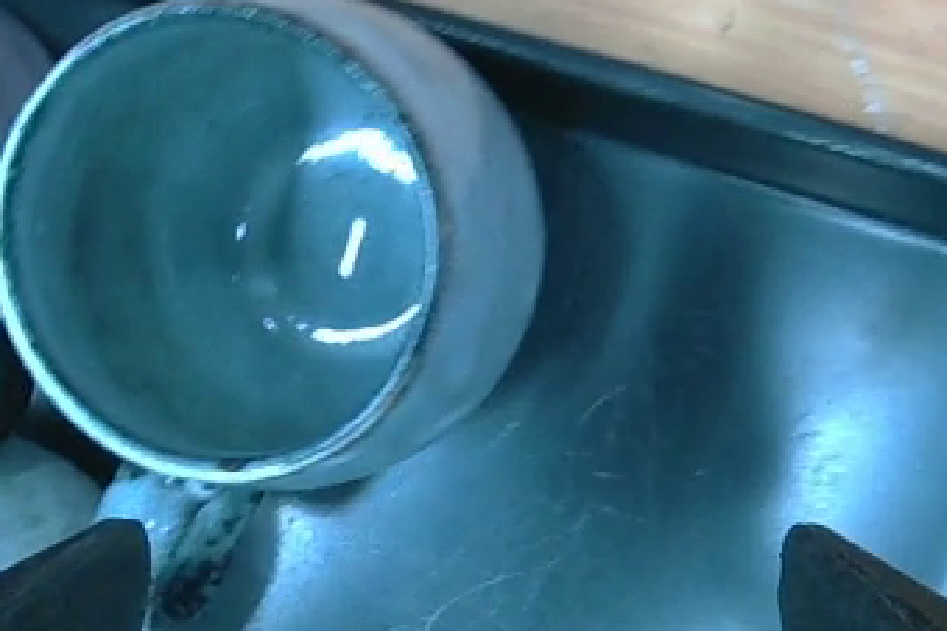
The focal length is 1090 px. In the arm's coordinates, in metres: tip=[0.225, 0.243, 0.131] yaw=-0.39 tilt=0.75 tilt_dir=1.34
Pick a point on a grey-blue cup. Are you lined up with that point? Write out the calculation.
Grey-blue cup: at (269, 230)
Where the gripper would land, going straight down: (551, 433)
Error right in the image: about -0.070 m
Error up in the image: about 0.049 m
Image right, in the arm's axes = (cos(yaw), sin(yaw)) = (cos(-0.39), sin(-0.39)) = (0.925, -0.380)
Image up, in the arm's axes = (-sin(yaw), cos(yaw)) = (0.380, 0.925)
Move = error right * image right + error up * image up = -0.070 * (0.925, -0.380) + 0.049 * (0.380, 0.925) = (-0.046, 0.072) m
Target = tip + move = (0.225, 0.243) + (-0.046, 0.072) = (0.179, 0.315) m
Distance to move = sqrt((-0.046)^2 + 0.072^2) = 0.085 m
Lined up (within 0.02 m)? 0.085 >= 0.02, so no
